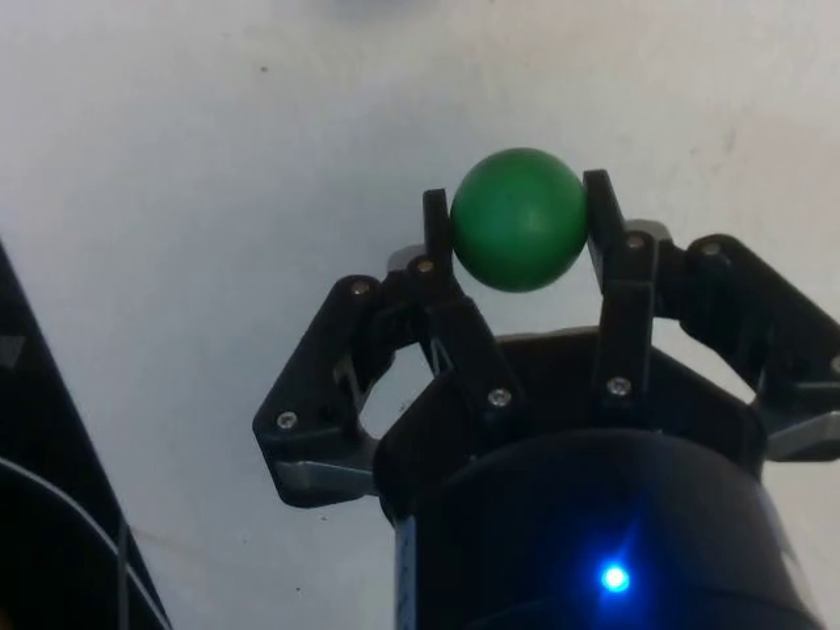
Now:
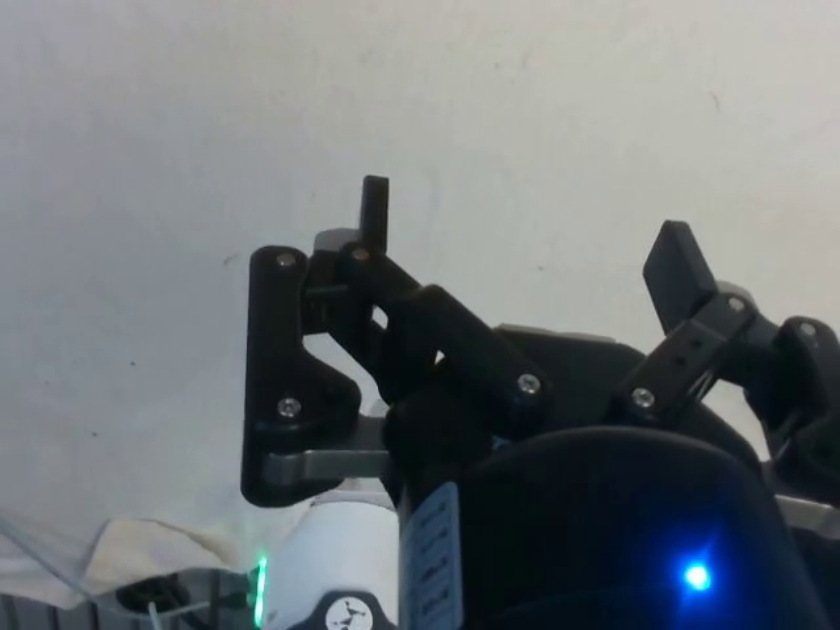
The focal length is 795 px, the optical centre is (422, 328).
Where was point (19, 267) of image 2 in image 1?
[196, 431]
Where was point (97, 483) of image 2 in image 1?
out of view
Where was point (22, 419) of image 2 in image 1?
[225, 575]
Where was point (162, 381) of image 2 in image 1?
[352, 533]
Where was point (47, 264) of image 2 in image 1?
[223, 425]
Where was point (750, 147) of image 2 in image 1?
out of view
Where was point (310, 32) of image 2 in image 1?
[453, 150]
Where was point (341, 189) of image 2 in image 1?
[516, 316]
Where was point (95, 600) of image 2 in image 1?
out of view
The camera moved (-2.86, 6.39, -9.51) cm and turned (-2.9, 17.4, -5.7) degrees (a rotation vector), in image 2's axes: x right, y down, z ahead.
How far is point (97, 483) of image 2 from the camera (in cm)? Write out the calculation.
In image 1: out of view, so can't triangulate
Depth ≈ 70.2 cm
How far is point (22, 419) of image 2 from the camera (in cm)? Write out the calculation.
In image 1: (225, 575)
Lens distortion: small
With the camera's turn undone = (225, 575) rotated by (2.9, -17.4, 5.7) degrees = (-82, 526)
Shift in y = 526 − 419 = 107 px
Pixels from centre = 526 − 328 = 198 px
Depth = (focal length × move down − pixels from centre × move ahead) / shift = (795 × 6.39 − 198 × (-9.51)) / 107 = (5080.05 − (-1882.98)) / 107 = 6963.03 / 107 = 65.1 cm
